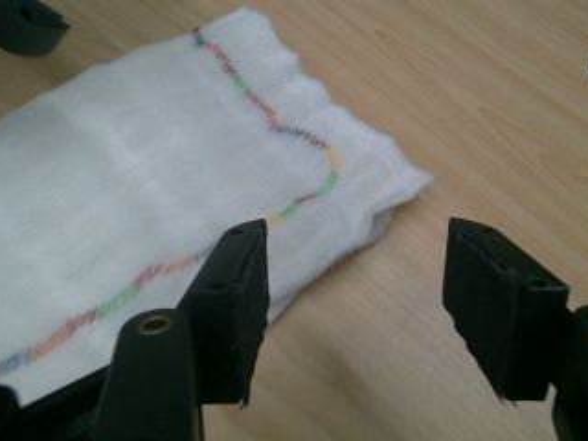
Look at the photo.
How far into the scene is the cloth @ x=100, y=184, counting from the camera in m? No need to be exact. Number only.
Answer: 0.16
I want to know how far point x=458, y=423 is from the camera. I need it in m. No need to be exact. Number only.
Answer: 0.13
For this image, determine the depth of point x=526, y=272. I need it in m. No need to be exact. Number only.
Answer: 0.07
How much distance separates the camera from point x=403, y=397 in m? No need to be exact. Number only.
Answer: 0.14
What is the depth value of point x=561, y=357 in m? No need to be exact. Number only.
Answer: 0.07
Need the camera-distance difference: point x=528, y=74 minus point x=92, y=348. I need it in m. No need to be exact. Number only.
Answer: 0.08
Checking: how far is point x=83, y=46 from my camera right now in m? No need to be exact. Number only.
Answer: 0.21
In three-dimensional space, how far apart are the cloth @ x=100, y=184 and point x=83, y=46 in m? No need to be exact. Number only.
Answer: 0.09
